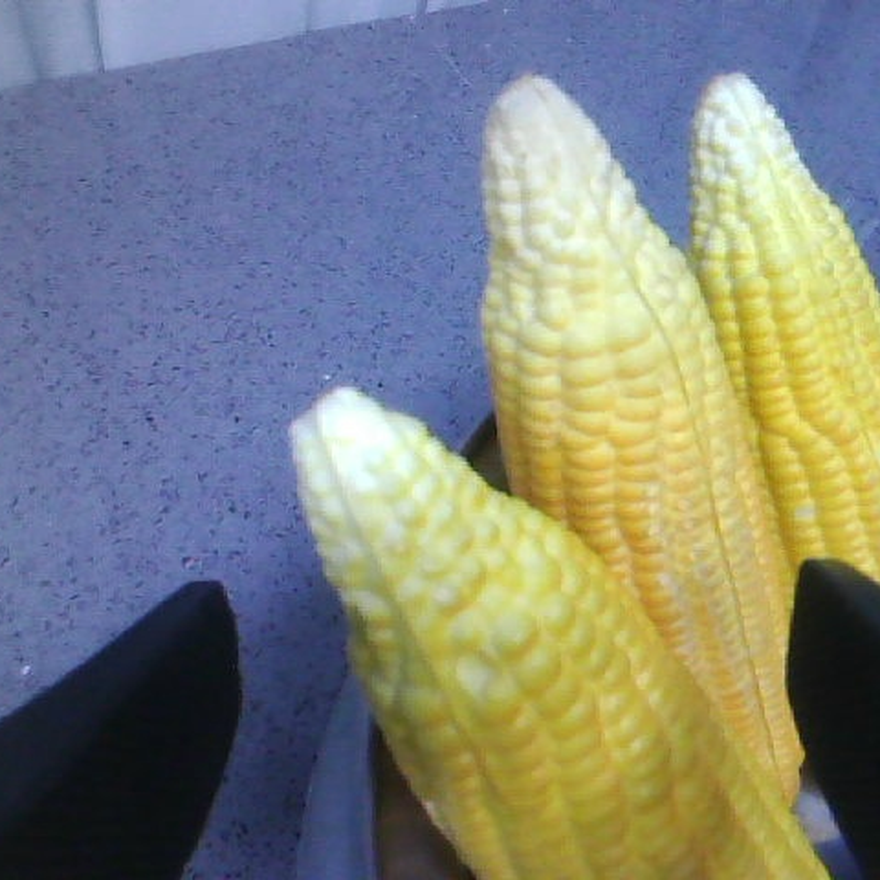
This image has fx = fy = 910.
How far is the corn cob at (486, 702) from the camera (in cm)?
14.2
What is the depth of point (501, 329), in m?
0.156
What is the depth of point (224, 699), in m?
0.114
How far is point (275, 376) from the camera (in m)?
0.358
